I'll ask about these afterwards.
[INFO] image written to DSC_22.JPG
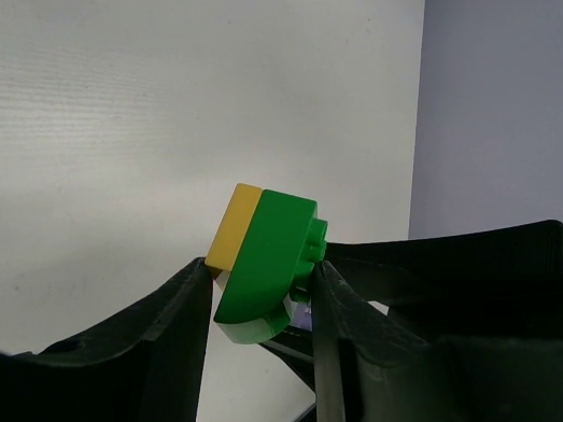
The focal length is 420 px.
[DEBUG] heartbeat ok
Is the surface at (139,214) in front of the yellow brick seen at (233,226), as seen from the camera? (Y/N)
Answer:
N
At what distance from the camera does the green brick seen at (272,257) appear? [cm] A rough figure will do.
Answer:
13 centimetres
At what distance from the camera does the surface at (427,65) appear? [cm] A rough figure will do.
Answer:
69 centimetres
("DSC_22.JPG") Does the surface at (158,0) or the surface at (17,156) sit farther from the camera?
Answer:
the surface at (158,0)
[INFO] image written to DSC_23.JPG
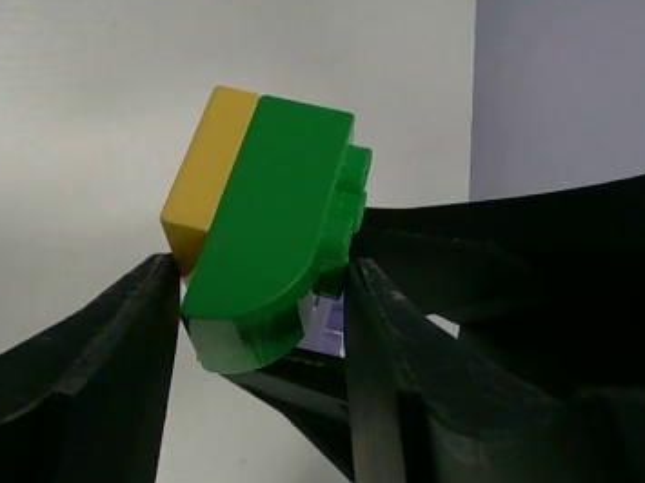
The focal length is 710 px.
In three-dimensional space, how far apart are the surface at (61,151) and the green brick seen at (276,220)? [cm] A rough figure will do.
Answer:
19 centimetres
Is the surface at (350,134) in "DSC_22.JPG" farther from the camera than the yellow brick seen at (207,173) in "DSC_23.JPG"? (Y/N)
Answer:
Y
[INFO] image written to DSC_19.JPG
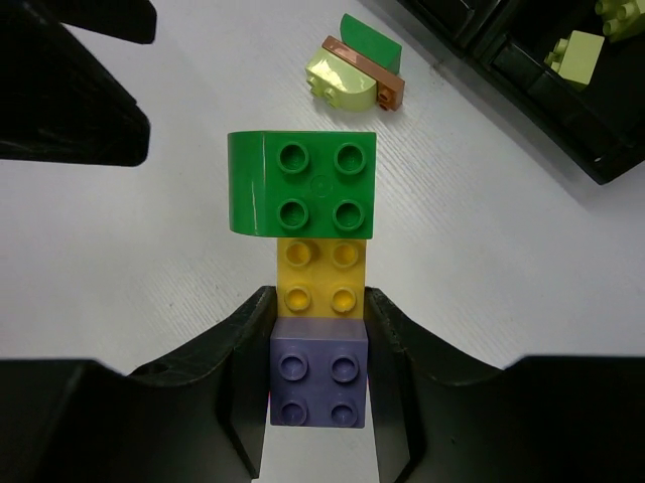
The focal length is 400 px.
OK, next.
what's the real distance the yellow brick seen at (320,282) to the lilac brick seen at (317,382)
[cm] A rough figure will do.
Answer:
3 centimetres
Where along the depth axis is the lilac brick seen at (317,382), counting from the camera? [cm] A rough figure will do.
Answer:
12 centimetres
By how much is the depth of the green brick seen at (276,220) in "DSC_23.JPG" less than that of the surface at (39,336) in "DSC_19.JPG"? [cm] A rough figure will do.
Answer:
19 centimetres
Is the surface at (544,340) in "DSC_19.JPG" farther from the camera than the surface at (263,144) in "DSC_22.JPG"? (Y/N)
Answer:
N
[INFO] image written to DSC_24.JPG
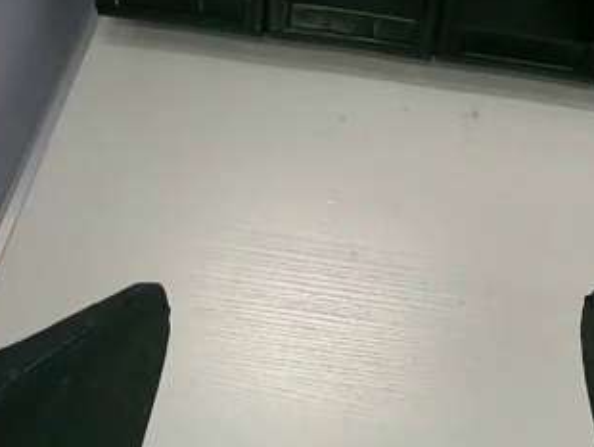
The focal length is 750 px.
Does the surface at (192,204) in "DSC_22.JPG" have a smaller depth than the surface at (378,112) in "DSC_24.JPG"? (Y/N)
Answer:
Y
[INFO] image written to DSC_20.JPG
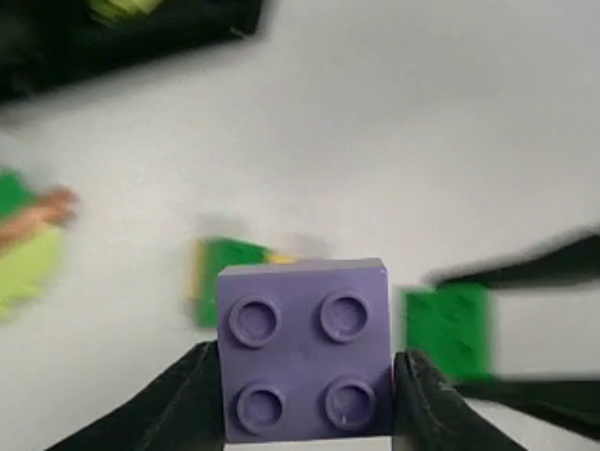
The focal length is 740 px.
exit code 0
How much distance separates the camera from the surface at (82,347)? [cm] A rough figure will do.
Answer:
37 centimetres
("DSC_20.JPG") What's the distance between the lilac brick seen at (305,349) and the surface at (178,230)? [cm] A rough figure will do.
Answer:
27 centimetres
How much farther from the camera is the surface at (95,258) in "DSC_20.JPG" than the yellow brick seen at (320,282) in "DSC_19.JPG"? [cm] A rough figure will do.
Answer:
24 centimetres
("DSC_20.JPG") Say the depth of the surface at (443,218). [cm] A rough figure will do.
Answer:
52 centimetres
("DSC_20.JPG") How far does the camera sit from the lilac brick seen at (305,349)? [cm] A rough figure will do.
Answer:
14 centimetres
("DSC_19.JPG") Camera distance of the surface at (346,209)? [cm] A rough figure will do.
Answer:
12 centimetres
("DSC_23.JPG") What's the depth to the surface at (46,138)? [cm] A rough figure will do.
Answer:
28 centimetres
